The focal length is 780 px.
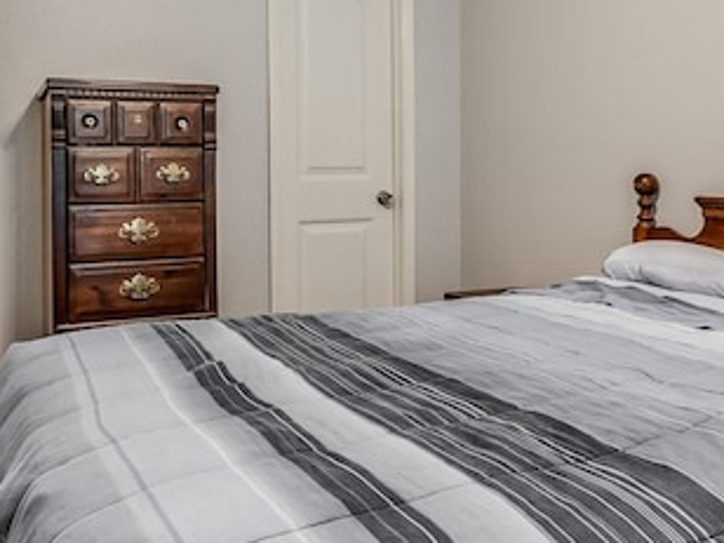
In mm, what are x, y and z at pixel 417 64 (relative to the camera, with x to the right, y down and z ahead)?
(276, -1045, 3848)

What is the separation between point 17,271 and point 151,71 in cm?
98

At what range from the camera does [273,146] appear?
354 cm

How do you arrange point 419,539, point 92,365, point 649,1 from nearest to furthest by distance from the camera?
1. point 419,539
2. point 92,365
3. point 649,1

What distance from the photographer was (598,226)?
320 cm

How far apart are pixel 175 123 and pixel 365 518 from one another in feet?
7.41

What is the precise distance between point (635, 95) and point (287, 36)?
5.20ft

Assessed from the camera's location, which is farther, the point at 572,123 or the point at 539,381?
the point at 572,123

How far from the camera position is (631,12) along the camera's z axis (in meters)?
2.94

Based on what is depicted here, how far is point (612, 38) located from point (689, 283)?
125 centimetres

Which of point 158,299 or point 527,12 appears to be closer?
point 158,299

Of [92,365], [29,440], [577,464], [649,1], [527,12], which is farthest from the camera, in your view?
[527,12]

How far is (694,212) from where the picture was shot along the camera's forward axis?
2.78 metres

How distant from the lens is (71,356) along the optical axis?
159cm

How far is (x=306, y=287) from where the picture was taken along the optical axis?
148 inches

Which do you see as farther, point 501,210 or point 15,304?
point 501,210

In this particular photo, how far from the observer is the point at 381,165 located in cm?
389

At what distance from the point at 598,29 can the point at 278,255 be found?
1698 millimetres

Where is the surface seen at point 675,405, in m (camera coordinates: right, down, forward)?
(0.48, 0.20, 1.26)

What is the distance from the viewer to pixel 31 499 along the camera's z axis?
1022mm

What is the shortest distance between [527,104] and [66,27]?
202 cm

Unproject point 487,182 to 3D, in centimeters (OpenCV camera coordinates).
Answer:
(61, -45, 381)

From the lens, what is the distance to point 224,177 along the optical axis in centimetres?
347
